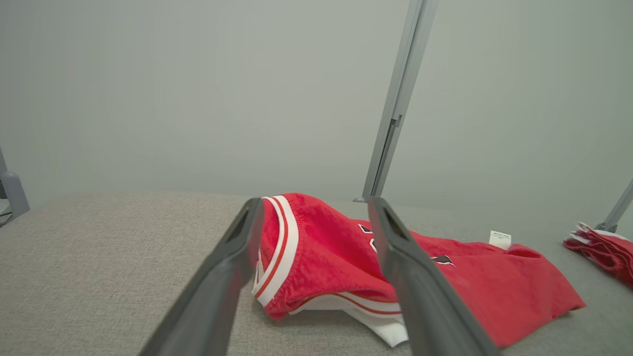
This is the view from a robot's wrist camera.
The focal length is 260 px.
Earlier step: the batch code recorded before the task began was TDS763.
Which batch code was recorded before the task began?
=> The recorded batch code was TDS763.
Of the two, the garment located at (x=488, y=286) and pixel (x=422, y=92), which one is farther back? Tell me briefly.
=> Pixel (x=422, y=92) is farther.
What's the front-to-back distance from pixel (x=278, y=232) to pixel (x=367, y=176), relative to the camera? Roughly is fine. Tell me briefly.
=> 53 centimetres more distance.
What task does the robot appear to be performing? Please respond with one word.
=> Folding
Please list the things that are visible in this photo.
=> The photo shows two dark gripper fingers, a red garment with white trim, another red and white cloth, a grey surface, metal poles and a pale wall.
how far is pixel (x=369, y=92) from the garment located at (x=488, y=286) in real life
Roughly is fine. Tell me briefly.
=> approx 52 centimetres
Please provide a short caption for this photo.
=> Gripper above a crumpled red garment
